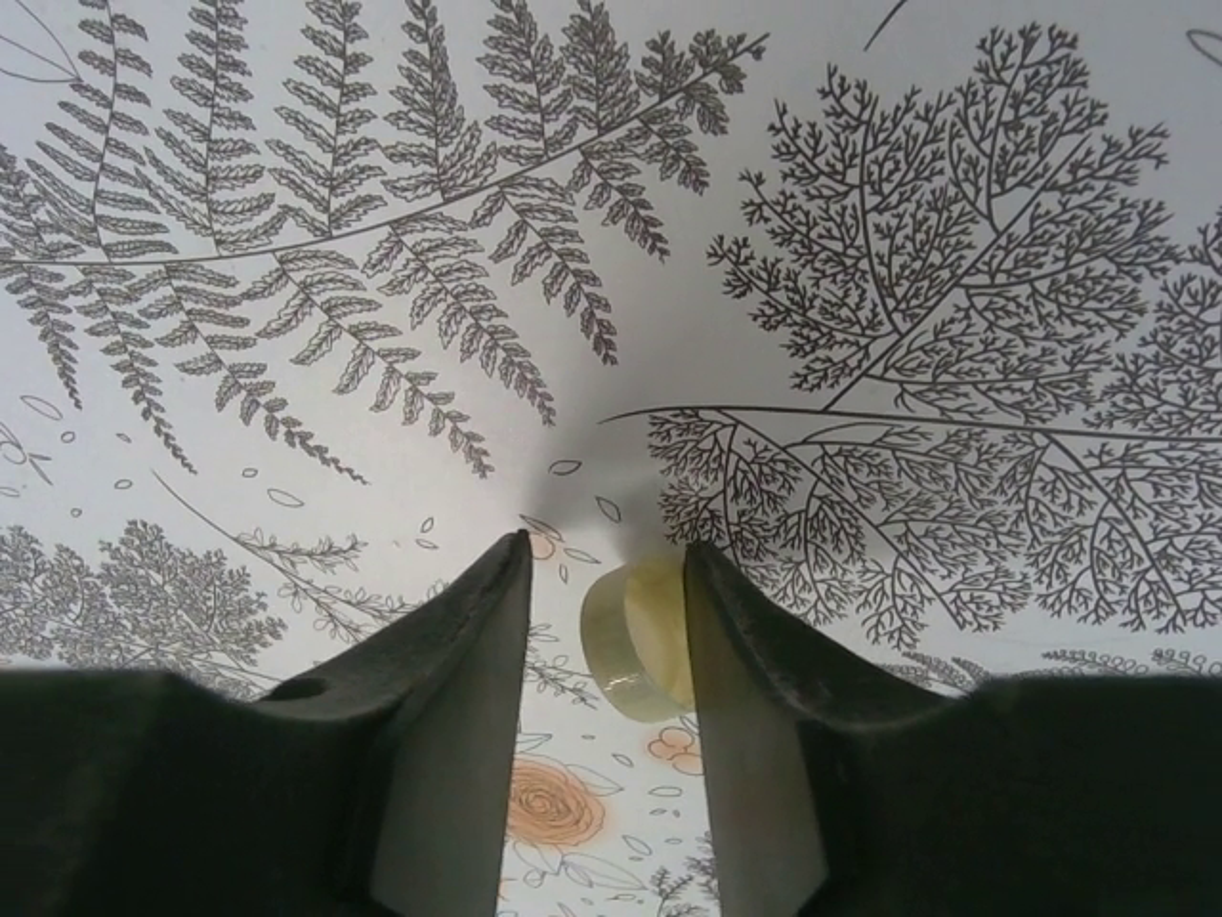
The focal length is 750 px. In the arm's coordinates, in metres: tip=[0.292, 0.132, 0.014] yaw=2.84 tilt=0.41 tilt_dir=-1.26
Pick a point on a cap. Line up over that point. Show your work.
Cap: pixel (636, 627)
Going straight down, the gripper lands at: (610, 540)
Error right in the image ≈ 0.009 m
Error up in the image ≈ -0.006 m
Image right, in the arm's axes = (cos(yaw), sin(yaw)) = (cos(2.84), sin(2.84)) = (-0.955, 0.297)
Image up, in the arm's axes = (-sin(yaw), cos(yaw)) = (-0.297, -0.955)
Move = error right × image right + error up × image up = 0.009 × (-0.955, 0.297) + (-0.006) × (-0.297, -0.955) = (-0.007, 0.008) m
New position = tip + move = (0.292, 0.132) + (-0.007, 0.008) = (0.285, 0.140) m
Length of the move = √((-0.007)² + 0.008²) = 0.011 m
Lined up before moving (within 0.02 m)? 0.011 < 0.02, so yes
